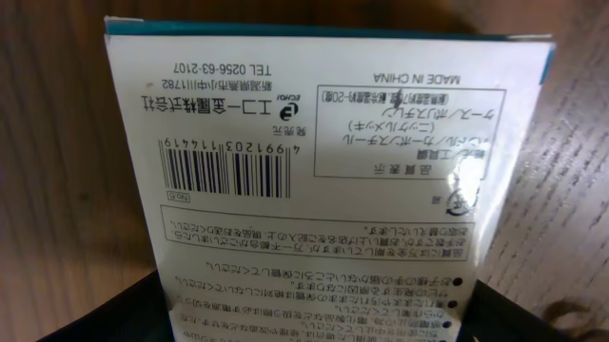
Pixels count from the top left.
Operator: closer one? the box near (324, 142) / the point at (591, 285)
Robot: The box near (324, 142).
